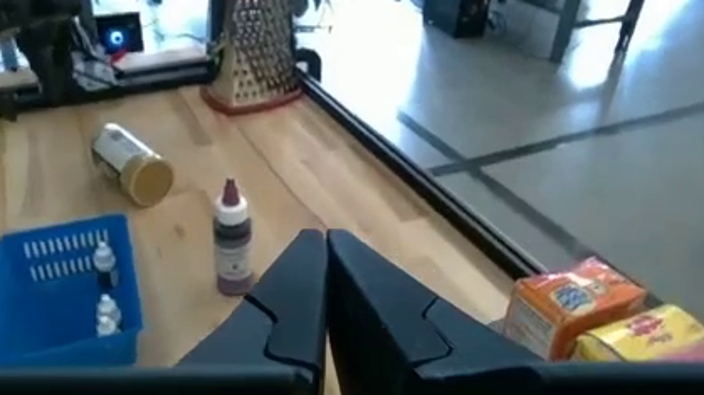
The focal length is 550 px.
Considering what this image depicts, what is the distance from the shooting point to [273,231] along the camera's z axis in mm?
588

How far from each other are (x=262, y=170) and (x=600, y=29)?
12.871 ft

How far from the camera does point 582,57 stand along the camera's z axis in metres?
3.507

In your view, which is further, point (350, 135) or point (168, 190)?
point (350, 135)

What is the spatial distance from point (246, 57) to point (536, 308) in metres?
0.570

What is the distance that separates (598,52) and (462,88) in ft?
3.692

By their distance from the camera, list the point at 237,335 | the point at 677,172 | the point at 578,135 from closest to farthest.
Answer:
the point at 237,335 → the point at 677,172 → the point at 578,135

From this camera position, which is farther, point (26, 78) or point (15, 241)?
point (26, 78)

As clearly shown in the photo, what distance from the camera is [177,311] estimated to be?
19.06 inches

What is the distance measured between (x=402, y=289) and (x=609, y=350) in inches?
11.56

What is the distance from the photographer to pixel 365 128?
0.764 meters

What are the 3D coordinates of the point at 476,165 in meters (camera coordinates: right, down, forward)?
(0.508, -0.136, 2.370)

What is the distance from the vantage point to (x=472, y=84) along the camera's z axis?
3.084 m

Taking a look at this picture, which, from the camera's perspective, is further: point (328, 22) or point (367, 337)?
point (328, 22)

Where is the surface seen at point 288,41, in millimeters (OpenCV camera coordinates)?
(-98, -237, 816)

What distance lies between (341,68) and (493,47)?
3.480ft

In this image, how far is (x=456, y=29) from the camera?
365.0cm

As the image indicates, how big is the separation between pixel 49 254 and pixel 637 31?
4321 mm

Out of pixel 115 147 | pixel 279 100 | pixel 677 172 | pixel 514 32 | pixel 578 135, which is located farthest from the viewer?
pixel 514 32

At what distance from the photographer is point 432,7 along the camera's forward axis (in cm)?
381.1

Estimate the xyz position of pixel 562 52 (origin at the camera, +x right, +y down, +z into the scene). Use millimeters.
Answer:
(1236, -864, 3395)

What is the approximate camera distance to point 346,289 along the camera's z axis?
0.279 ft

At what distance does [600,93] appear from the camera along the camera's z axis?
10.109 ft
